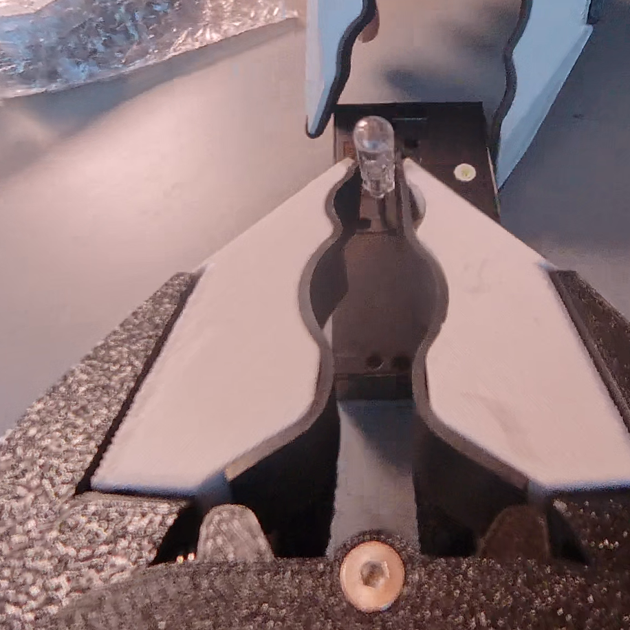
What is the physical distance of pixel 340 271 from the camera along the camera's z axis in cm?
10.8

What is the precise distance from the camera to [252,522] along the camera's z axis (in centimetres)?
6.5

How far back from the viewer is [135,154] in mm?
227

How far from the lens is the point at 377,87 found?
231 millimetres

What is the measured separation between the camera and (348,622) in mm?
54

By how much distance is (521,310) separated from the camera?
86mm

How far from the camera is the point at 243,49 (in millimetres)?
246

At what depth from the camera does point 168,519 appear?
0.221 feet

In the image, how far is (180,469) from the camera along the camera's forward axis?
0.072 metres
